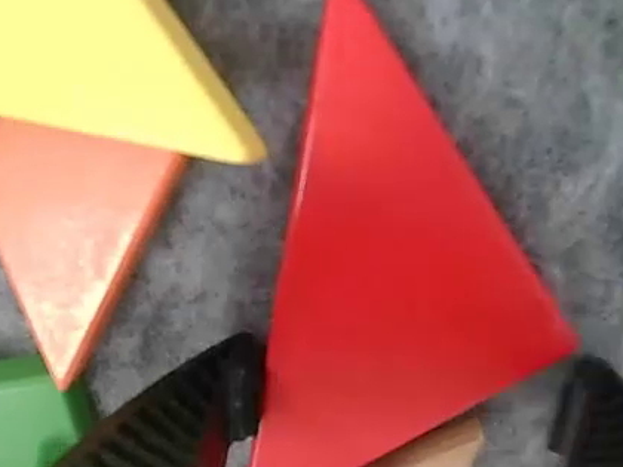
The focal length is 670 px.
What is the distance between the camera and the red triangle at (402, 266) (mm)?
About 102 millimetres
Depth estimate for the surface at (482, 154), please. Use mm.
About 104 millimetres
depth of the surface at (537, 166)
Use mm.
About 104 millimetres
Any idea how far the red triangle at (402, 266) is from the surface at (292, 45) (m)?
About 0.036 metres
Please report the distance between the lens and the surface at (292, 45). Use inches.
About 3.9 inches
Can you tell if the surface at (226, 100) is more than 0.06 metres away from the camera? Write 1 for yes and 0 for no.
1
